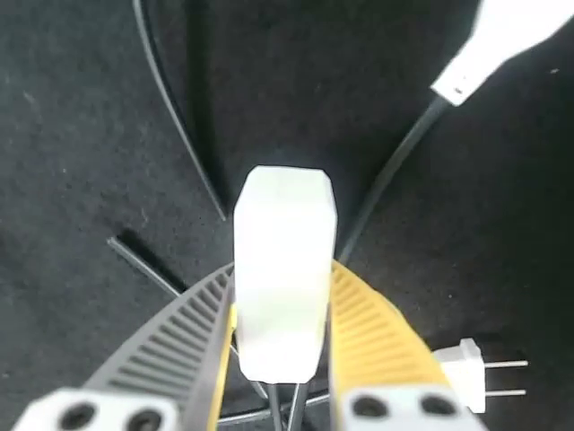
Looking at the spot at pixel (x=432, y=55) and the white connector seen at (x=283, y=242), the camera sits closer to the white connector seen at (x=283, y=242).
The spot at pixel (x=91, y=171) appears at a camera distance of 13.8 centimeters.
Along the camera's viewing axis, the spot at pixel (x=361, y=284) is 11.1 centimeters out.
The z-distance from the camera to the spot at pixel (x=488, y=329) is 14.4 centimeters.
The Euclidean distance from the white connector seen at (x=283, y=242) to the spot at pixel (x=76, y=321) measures 10.7 centimeters.
